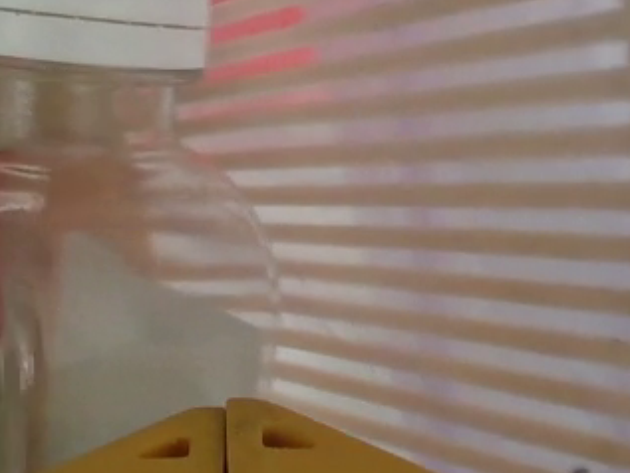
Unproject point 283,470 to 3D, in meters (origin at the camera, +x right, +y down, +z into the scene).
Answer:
(-0.003, 0.022, 0.076)

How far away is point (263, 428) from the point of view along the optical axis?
8.4cm

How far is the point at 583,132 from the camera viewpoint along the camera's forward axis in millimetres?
90

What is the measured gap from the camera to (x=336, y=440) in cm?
8.3

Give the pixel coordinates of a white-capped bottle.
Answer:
(60, 171)

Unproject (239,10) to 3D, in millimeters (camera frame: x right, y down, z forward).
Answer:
(-11, -33, 113)

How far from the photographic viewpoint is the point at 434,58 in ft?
0.324

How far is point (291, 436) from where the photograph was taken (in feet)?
0.274

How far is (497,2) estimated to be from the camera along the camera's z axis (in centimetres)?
9.1

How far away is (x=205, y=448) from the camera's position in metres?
0.080

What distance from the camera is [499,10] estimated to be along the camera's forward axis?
92mm
